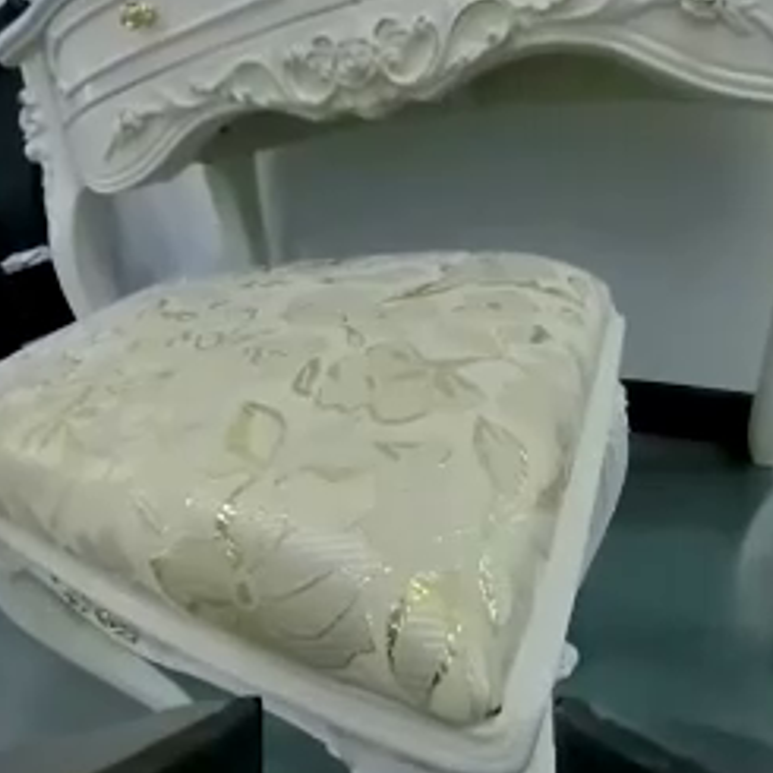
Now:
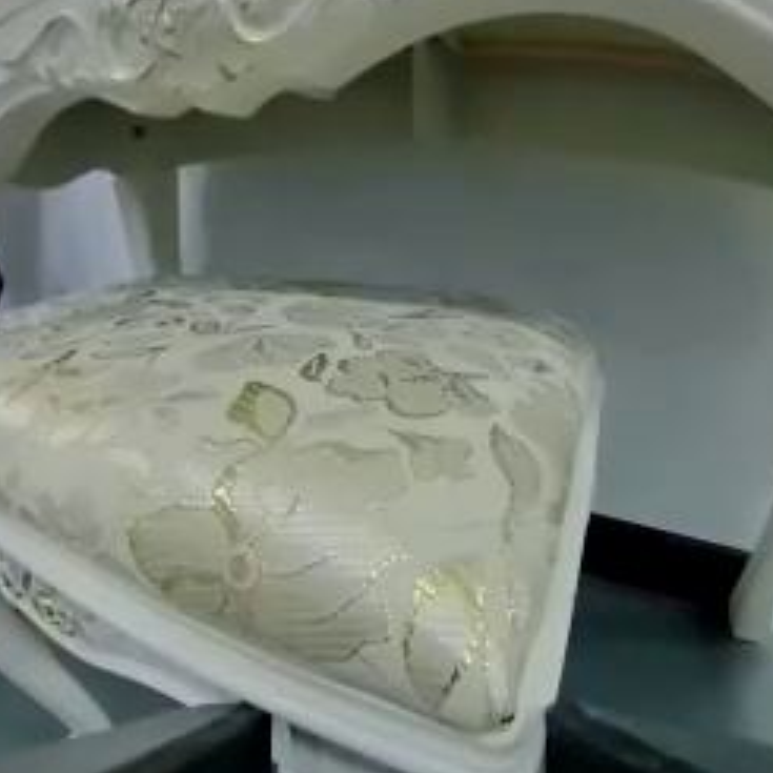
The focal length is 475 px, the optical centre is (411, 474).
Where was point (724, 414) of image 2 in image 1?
[714, 282]
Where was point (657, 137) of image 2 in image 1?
[626, 81]
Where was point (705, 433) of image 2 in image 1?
[702, 299]
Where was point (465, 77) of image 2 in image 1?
hidden
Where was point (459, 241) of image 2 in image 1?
[490, 178]
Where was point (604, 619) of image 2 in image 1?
[657, 462]
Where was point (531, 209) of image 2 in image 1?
[542, 147]
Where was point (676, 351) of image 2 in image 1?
[669, 238]
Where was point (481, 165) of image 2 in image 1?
[499, 119]
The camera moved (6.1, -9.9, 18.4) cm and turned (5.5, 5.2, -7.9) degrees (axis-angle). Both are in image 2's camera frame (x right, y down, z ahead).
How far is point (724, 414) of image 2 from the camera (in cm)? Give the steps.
Match in image 1: (714, 282)
Lens distortion: too large to triangulate
Depth by eye ≈ 51.7 cm
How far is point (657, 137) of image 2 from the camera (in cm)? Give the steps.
Match in image 1: (626, 81)
Lens distortion: too large to triangulate
Depth by eye ≈ 36.0 cm
